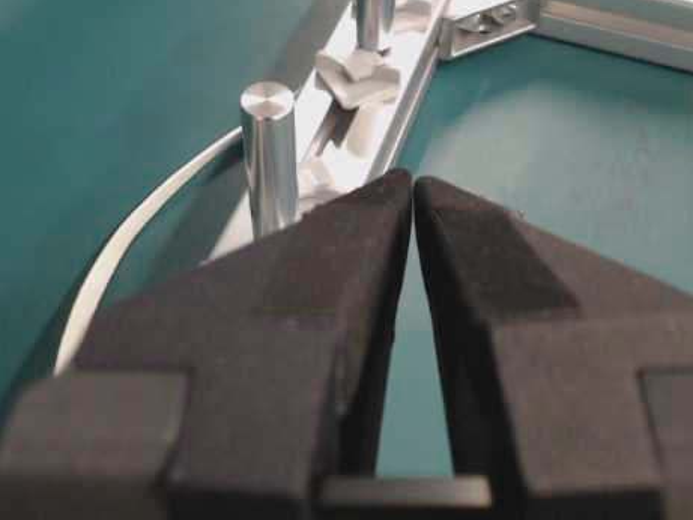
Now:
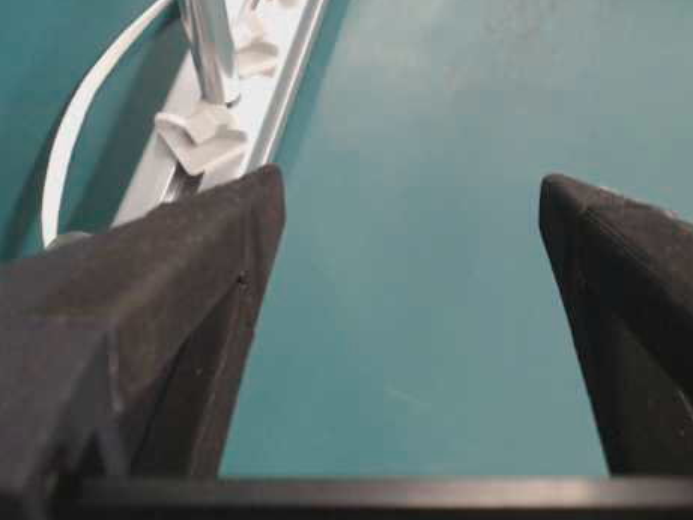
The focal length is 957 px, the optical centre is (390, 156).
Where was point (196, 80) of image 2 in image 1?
[250, 226]
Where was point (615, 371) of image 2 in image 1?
on the gripper
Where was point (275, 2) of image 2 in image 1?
[344, 149]
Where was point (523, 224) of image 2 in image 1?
hidden
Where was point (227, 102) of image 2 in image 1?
hidden
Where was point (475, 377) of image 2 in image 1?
out of view
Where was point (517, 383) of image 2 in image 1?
out of view
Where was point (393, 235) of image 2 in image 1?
hidden
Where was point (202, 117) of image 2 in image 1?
hidden
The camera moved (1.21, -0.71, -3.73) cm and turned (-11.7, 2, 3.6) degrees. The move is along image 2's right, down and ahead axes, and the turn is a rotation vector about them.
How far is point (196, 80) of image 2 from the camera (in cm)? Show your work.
Same point in image 1: (250, 226)
Lens distortion: small
With the camera's turn undone = (250, 226) rotated by (11.7, -2, -3.6) degrees = (213, 40)
Disparity in y = 40 − 80 = -40 px
Pixels from centre = 40 − 156 = -116 px
Depth = (focal length × move down − pixels from centre × move ahead) / disparity = (957 × (-0.71) − (-116) × (-3.73)) / (-40) = (-679.47 − 432.68) / (-40) = -1112.15 / (-40) = 27.8 cm
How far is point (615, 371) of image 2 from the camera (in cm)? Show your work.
Same point in image 1: it moves with the camera, so can't triangulate
Depth by eye ≈ 13.3 cm
